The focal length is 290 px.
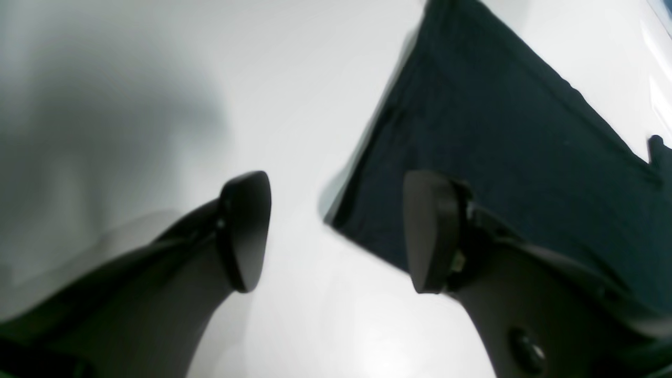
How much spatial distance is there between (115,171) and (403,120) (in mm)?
219

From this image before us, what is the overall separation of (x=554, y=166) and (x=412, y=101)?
19.1 centimetres

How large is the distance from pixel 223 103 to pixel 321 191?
0.314 feet

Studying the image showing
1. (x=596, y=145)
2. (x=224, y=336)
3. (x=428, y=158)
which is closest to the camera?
(x=224, y=336)

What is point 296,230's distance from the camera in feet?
0.683

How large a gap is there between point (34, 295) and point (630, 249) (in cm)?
54.1

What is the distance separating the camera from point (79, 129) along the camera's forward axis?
0.169m

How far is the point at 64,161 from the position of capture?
0.163 meters

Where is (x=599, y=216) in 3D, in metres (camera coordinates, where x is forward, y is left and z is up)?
(0.329, -0.302, -0.028)

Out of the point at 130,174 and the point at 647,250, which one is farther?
the point at 647,250

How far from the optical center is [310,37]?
243mm

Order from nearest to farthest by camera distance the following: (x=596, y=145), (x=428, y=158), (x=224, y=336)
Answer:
(x=224, y=336) → (x=428, y=158) → (x=596, y=145)

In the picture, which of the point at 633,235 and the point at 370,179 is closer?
the point at 370,179

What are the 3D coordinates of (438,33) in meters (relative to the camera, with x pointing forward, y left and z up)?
(0.299, -0.101, 0.167)

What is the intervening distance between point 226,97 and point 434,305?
0.227 metres

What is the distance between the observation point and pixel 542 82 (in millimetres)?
353

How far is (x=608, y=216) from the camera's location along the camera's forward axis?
334mm

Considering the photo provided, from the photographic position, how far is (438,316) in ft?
0.748

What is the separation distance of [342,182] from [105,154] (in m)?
0.156

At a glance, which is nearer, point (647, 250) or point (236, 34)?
point (236, 34)

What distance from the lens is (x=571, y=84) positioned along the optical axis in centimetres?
37.9

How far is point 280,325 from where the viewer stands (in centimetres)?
18.8

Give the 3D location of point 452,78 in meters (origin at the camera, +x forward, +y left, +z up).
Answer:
(0.293, -0.114, 0.117)
